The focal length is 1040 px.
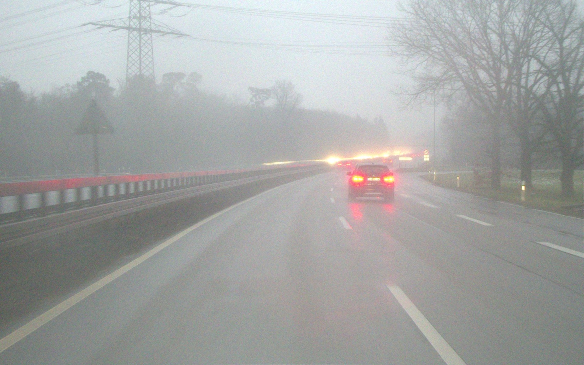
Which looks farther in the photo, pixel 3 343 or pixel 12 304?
pixel 12 304

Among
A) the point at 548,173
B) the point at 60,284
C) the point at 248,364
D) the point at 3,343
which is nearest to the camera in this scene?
the point at 248,364

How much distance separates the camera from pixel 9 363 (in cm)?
806

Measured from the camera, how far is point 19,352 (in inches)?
327

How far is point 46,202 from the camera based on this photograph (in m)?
16.5

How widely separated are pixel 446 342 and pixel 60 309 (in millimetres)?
4034

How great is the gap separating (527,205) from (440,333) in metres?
38.6

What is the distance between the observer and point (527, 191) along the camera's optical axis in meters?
47.3

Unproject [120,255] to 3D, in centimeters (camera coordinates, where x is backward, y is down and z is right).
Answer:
(-1693, 124, -275)

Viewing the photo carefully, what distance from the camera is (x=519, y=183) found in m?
47.5

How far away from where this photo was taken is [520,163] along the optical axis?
156ft

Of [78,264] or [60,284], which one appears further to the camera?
[78,264]

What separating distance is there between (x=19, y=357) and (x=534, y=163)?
41348 millimetres

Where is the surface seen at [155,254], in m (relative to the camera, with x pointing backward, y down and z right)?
(-17.48, 1.27, -2.26)

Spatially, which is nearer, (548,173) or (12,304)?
(12,304)

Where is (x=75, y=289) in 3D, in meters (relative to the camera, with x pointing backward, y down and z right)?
(-12.36, 1.30, -2.54)

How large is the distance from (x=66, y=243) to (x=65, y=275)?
419cm

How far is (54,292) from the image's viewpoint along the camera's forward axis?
1203 centimetres

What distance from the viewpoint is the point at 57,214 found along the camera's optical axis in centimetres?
1657

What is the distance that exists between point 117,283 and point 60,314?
2.77 meters

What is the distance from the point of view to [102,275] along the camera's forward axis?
45.4 ft

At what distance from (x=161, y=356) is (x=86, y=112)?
1466cm

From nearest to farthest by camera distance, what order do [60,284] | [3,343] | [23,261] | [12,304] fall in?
1. [3,343]
2. [12,304]
3. [60,284]
4. [23,261]
